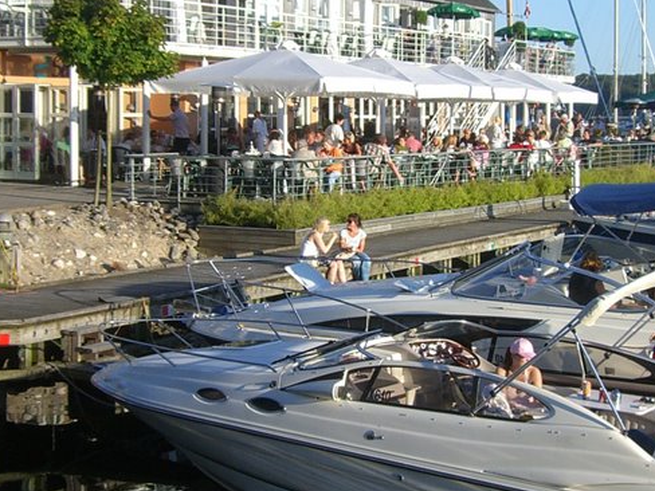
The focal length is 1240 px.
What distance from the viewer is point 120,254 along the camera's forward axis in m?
20.6

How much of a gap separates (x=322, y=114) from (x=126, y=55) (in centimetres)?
1371

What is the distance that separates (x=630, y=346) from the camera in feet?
40.1

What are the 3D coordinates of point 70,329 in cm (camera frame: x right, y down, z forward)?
(-306, 100, 1503)

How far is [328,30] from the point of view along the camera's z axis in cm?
3363

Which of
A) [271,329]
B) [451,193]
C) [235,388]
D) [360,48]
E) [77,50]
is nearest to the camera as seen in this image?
[235,388]

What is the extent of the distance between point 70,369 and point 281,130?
11.3m

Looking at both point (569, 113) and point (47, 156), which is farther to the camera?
point (569, 113)

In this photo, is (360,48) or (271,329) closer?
(271,329)

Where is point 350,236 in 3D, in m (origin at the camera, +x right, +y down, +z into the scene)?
(0.33, -0.12, 17.33)

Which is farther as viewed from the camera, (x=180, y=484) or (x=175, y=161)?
(x=175, y=161)

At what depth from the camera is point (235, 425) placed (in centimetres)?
1128

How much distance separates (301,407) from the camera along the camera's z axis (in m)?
10.9

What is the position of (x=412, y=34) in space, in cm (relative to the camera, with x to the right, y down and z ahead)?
(262, -649, 3777)

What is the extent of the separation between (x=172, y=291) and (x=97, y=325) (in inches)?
65.6

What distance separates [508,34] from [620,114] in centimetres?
3354

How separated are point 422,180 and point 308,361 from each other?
49.7 feet

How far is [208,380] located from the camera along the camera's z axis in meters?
11.8

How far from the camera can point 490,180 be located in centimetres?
2852

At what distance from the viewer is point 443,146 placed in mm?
30246

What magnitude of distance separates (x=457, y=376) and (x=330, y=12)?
25.2m

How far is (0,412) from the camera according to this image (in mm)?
15116

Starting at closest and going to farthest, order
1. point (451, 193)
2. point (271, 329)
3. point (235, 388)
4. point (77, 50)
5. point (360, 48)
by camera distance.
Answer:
point (235, 388)
point (271, 329)
point (77, 50)
point (451, 193)
point (360, 48)
